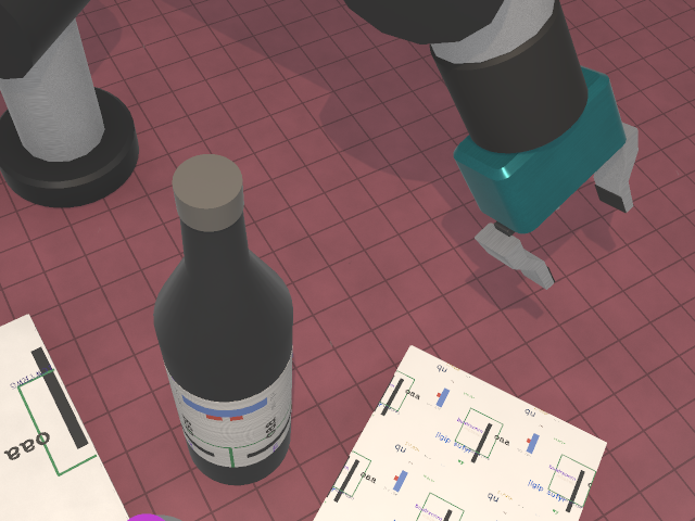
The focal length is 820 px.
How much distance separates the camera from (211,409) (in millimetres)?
470

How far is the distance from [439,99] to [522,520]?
16.36 inches

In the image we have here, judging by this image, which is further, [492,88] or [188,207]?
[492,88]

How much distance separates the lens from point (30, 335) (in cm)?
61.4

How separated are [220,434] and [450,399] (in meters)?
0.186

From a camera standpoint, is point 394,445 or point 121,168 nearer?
point 394,445

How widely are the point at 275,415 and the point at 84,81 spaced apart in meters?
0.318

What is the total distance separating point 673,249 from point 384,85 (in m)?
0.312

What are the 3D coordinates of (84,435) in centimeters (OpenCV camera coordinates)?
(-18.5, 12.3, 57.5)

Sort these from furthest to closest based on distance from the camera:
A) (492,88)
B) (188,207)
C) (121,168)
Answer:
(121,168) > (492,88) > (188,207)

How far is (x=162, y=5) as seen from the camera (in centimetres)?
85.1

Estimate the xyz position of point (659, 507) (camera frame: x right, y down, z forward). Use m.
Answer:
(0.227, 0.180, 0.596)

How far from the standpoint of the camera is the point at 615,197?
562 millimetres

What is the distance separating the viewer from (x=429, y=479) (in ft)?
1.881

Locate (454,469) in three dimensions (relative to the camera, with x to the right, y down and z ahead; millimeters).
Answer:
(75, 147, 578)

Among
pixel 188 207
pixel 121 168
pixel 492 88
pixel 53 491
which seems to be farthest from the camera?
pixel 121 168

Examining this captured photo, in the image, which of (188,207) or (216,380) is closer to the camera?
(188,207)

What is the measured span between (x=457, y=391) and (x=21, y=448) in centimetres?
31.3

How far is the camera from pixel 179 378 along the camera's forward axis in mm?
451

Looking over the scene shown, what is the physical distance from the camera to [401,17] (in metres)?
0.397

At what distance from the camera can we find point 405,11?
1.289ft

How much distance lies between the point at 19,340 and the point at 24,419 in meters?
0.064

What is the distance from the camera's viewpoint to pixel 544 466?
1.916 feet
